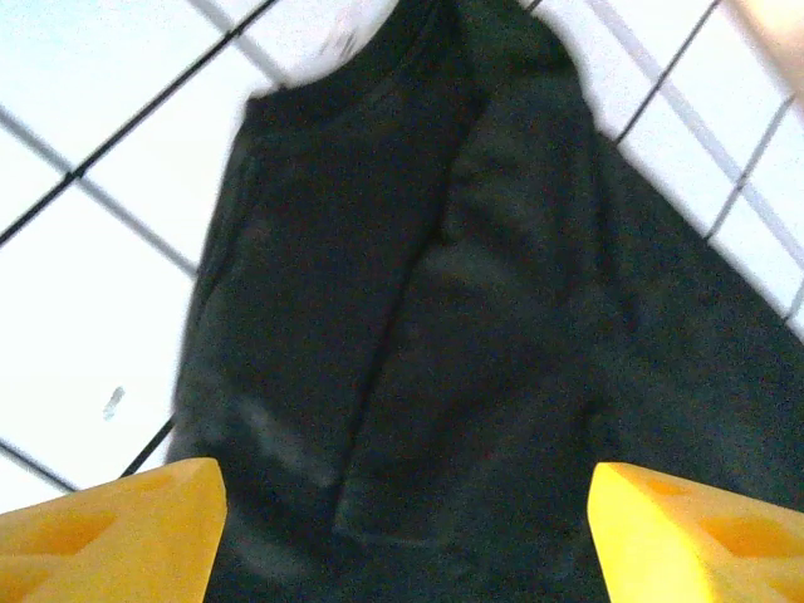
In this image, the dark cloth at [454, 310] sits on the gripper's right.
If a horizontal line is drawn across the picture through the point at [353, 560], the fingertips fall above it.
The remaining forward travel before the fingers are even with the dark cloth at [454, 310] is 0.171 meters.
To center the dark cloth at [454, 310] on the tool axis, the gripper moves 0.027 meters right and 0.050 meters down.
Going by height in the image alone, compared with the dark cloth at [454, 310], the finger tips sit lower.
